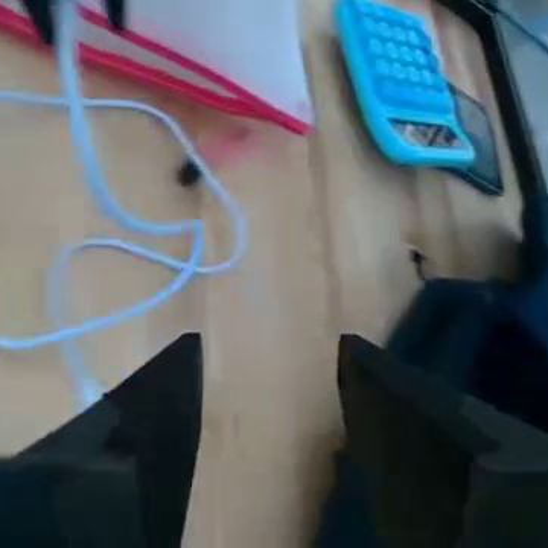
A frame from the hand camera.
What lateral and vertical jog brings the TCP onto the line toward the teal calculator? (in cm) Reply in plain English.
The alignment correction needed for the teal calculator in the tool frame is 13.6 centimetres right and 4.0 centimetres up.
How much distance separates the camera from the teal calculator? (in cm) Reply in plain English.
The distance between the lens and the teal calculator is 40.5 centimetres.
